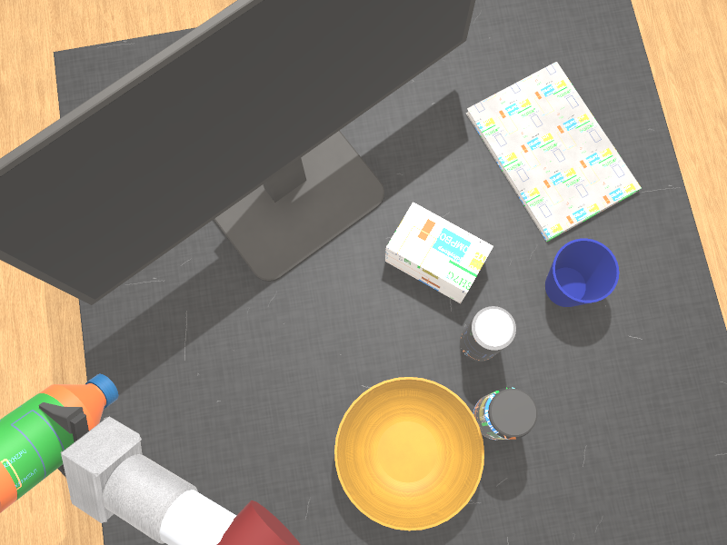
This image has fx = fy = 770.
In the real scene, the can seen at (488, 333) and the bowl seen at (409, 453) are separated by 0.211 m, point to point.
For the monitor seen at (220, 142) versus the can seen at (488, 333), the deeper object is the can.
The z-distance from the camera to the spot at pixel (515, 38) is 1.141 m.
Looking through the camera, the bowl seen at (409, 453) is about 1.008 m away.
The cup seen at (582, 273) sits 1.054 m from the camera.
